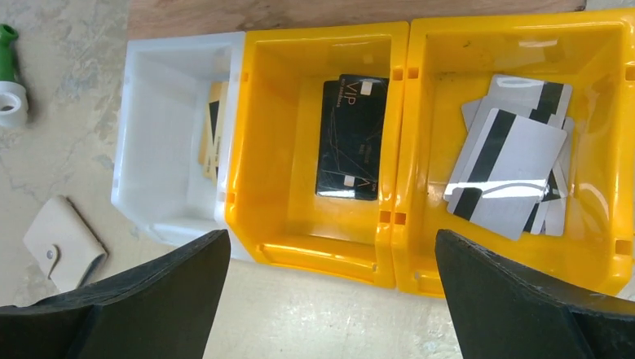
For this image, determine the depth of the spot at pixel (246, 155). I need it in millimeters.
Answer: 259 millimeters
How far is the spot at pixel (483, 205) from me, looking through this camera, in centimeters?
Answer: 25.6 centimeters
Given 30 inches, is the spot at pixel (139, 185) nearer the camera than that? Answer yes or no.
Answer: yes
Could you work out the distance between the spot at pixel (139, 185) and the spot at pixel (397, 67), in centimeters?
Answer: 24.3 centimeters
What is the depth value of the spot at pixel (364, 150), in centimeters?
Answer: 29.4 centimeters
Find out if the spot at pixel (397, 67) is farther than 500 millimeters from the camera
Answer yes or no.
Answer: no
